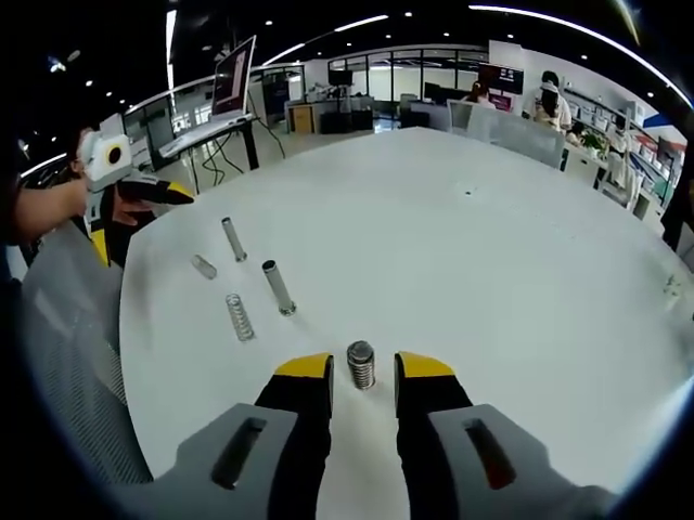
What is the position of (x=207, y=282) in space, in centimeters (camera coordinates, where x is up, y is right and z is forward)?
(-3.3, -18.4, 24.1)

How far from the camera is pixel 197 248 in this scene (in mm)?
298

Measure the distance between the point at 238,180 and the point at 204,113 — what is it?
4.900m

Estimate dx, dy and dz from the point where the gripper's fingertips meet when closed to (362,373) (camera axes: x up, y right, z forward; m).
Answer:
(-0.009, 0.000, 0.000)

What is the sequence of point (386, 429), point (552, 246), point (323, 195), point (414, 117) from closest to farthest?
point (386, 429) < point (552, 246) < point (323, 195) < point (414, 117)

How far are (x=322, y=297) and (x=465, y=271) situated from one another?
15.7 centimetres

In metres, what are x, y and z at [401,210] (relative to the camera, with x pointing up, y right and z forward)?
(0.069, 0.070, 0.342)

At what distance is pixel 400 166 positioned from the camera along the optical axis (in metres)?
0.510

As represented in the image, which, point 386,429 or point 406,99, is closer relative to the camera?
point 386,429

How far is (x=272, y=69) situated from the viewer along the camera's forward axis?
3.842 meters

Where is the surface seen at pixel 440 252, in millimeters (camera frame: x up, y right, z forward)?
(3, 102, 262)

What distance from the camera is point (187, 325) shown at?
0.626ft

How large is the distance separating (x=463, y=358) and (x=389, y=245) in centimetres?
15.9

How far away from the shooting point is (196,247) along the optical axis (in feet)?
0.988

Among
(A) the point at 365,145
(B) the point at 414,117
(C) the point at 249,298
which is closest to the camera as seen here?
(C) the point at 249,298

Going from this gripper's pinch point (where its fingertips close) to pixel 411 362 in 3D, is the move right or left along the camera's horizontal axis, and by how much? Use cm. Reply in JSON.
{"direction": "right", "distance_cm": 2.1}

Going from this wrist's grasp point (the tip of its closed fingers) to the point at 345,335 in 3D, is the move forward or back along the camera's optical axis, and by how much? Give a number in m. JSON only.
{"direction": "forward", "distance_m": 0.061}

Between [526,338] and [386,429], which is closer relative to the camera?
[386,429]

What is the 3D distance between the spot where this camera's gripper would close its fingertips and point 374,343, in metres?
0.055

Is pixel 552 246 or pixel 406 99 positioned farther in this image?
pixel 406 99

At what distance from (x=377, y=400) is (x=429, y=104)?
4656mm

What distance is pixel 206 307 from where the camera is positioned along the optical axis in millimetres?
211

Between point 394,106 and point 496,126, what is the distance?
458.5cm

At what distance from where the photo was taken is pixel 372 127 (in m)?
4.471

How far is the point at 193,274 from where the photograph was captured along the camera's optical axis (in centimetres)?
25.4

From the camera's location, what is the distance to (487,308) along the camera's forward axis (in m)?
0.194

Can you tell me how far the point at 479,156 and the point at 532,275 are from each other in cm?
54.9
